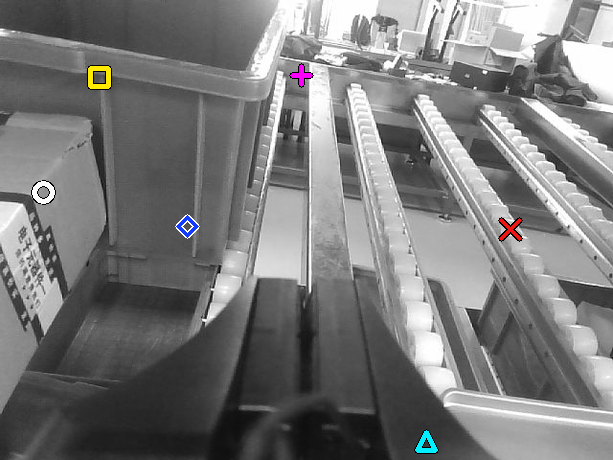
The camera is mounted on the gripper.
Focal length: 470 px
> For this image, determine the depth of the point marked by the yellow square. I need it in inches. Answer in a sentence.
The estimated depth of the point marked by the yellow square from the camera is 12.3 inches.
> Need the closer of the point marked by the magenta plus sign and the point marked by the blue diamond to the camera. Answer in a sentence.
In the comparison between the point marked by the magenta plus sign and the point marked by the blue diamond, the closer to the camera is the point marked by the blue diamond.
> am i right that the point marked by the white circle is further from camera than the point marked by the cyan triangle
Yes
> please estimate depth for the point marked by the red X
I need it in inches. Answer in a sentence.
The point marked by the red X lies at roughly 23.5 inches from the camera.
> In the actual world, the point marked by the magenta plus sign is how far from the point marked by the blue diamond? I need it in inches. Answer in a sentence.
Measured point to point, the point marked by the magenta plus sign and the point marked by the blue diamond are 26.6 inches apart.
